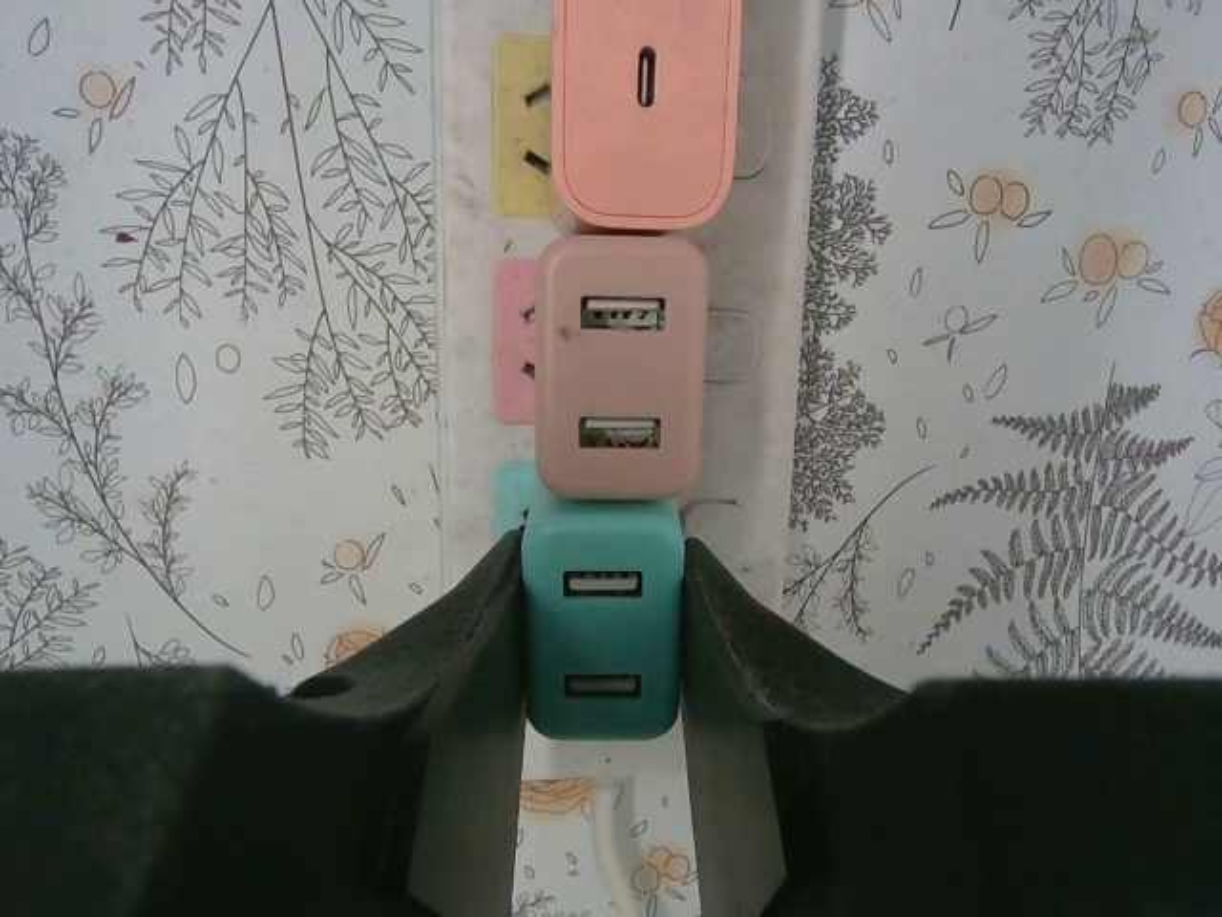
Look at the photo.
Query: Jaw opening for the brownish plug at pixel x=623, y=363 in centimeters? Digits only.
Result: 2.6
Query: What is the length of the brownish plug at pixel x=623, y=363 at its widest or tallest, whichever is longer in centimeters? Digits only.
Result: 4.0
Query: what's the real distance the pink plug at pixel x=646, y=106 to the power strip at pixel x=783, y=230
Measure in centimeters. Digits only.
Result: 5.7
Query: In this picture, how far from the camera is the pink plug at pixel x=646, y=106 in centimeters? Digits only.
Result: 10.9
Query: Which object has the greater depth, the teal plug at pixel x=602, y=640 or the power strip?
Result: power strip
Query: At what distance from the camera does the brownish plug at pixel x=623, y=363 appear in centimeters? Digits only.
Result: 11.4
